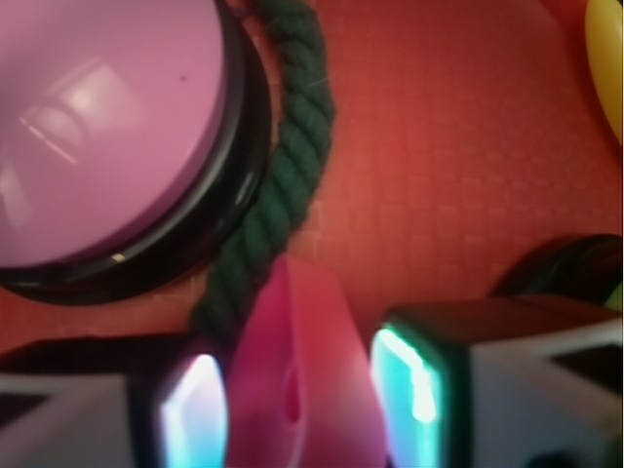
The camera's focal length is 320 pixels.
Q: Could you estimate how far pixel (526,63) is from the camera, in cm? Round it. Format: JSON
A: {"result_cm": 10}
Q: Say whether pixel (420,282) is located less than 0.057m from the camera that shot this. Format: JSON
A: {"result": false}
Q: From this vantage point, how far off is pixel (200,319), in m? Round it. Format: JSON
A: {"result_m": 0.08}
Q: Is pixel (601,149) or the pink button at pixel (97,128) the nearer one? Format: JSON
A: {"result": "pink button at pixel (97,128)"}
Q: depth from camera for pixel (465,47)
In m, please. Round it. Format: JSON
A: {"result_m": 0.10}
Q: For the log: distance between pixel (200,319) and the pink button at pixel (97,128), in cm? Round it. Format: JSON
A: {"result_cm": 5}
